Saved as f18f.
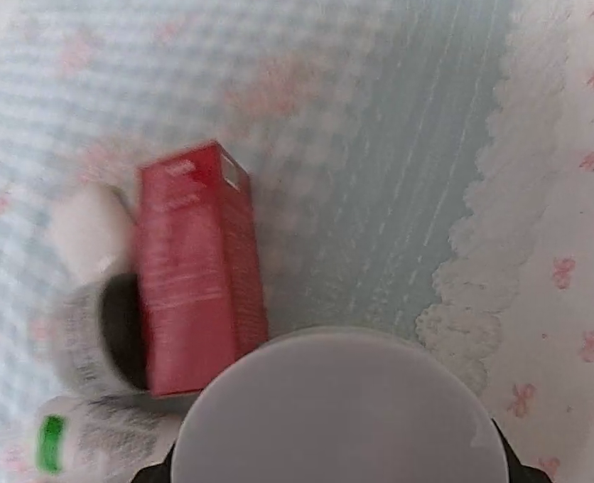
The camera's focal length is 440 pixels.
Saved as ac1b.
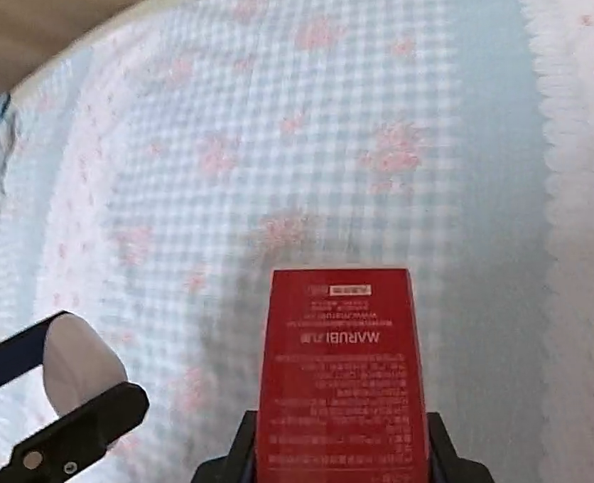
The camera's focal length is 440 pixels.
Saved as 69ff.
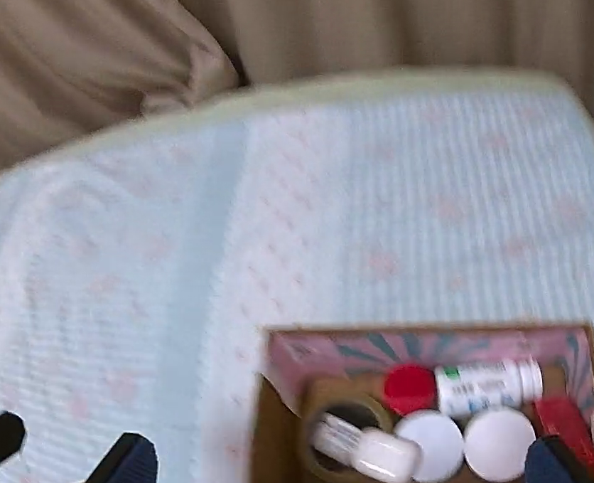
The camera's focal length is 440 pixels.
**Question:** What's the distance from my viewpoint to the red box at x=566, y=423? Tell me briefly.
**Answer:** I'd estimate 0.299m.

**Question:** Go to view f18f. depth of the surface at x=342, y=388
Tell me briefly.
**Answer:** That's 0.075m.

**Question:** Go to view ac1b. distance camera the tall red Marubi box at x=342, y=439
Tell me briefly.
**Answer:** Looks like 0.089m.

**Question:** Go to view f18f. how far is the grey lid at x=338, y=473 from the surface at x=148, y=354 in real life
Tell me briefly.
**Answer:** ~0.116m

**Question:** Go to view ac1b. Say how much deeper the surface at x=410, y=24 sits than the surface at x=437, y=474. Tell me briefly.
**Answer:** About 0.252m further away.

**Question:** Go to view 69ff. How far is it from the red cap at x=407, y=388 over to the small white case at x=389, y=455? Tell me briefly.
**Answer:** I'd say 0.070m.

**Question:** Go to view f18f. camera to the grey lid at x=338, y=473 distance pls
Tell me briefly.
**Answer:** I'd estimate 0.072m.

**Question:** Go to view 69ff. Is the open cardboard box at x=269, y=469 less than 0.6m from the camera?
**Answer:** Yes

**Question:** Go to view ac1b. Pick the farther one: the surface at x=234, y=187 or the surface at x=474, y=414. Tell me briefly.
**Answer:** The surface at x=234, y=187, by depth.

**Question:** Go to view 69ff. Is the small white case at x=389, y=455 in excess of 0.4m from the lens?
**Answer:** No

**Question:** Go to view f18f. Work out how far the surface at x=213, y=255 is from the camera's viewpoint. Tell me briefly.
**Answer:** It's 0.169m away.

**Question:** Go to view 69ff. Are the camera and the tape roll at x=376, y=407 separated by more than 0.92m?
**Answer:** No

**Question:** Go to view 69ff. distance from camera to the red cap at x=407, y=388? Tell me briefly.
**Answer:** I'd estimate 0.383m.

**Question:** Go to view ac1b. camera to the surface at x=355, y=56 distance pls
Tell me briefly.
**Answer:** I'd estimate 0.347m.

